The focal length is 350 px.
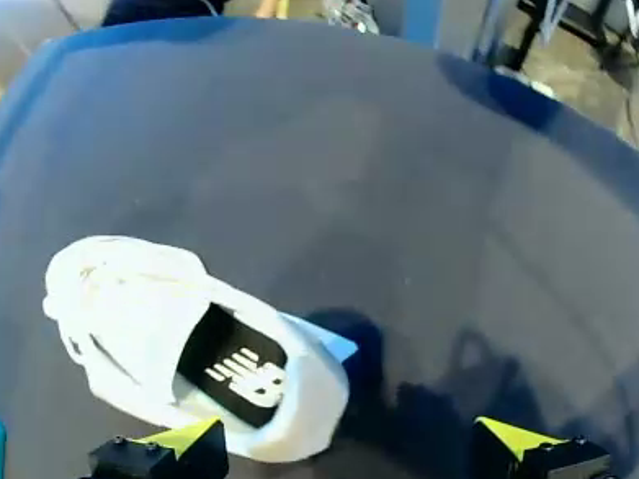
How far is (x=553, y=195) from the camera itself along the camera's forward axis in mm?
270

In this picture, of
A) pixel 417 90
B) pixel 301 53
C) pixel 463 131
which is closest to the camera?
pixel 463 131

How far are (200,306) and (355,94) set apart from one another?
262 mm

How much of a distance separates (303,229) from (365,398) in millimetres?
141

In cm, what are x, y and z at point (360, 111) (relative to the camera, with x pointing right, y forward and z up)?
(3.7, 32.3, 12.6)

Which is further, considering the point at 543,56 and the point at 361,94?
the point at 543,56

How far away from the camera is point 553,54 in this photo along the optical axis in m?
1.362

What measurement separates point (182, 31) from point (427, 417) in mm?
579

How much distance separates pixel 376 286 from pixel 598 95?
1.885 metres

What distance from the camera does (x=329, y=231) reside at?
0.920ft

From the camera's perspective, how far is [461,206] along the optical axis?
0.275 meters

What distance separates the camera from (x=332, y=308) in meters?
0.257

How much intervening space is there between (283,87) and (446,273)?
254 millimetres

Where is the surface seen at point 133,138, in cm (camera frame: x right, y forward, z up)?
(-22.0, 35.7, 12.7)

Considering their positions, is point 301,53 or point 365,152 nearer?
point 365,152

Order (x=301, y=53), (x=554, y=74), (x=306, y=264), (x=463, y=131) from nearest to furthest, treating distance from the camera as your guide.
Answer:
(x=306, y=264) < (x=463, y=131) < (x=301, y=53) < (x=554, y=74)

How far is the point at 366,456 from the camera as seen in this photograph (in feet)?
0.700

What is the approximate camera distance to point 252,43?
1.276ft

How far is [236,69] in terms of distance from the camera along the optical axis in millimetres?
372

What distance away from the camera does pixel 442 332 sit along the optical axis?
0.240 meters

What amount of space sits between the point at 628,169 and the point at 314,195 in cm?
35.5

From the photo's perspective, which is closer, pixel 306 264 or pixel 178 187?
pixel 306 264

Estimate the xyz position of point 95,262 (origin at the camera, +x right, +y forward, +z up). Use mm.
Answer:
(-156, 204, -10)
